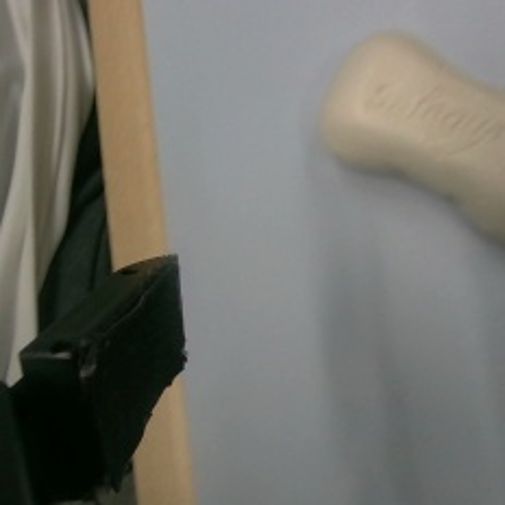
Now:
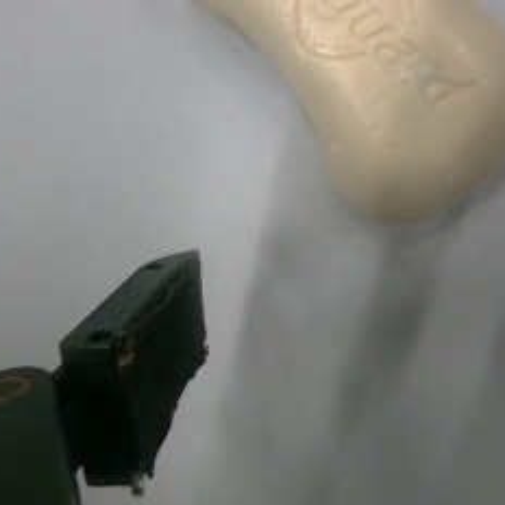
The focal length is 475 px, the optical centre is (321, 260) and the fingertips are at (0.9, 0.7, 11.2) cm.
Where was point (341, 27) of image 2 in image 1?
[457, 133]
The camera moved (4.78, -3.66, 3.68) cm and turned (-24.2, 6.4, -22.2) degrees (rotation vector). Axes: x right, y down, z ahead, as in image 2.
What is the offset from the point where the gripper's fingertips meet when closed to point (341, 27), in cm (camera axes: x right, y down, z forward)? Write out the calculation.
In image 1: (457, 133)
Lens distortion: small
Without the rotation = (457, 133) rotated by (24.2, -6.4, 22.2) degrees = (510, -42)
Disparity in x = 510 - 341 = 169 px
Pixels from centre = 510 - 321 = 189 px
Depth = (focal length * move right - pixels from centre * move ahead) / disparity = (475 * 4.78 - 189 * 3.68) / 169 = (2270.5 - 695.52) / 169 = 1574.98 / 169 = 9.3 cm
Right of the camera = (x - centre x) * depth / focal length = (341 - 321) * 9.3 / 475 = 0.4 cm
Down from the camera = (y - centre y) * depth / focal length = (27 - 260) * 9.3 / 475 = -4.6 cm
Offset = (right, down, depth) - fingertips = (0.4, -4.6, 9.3) - (0.9, 0.7, 11.2) = (-0.5, -5.3, -1.9) cm
Between the fingers? no
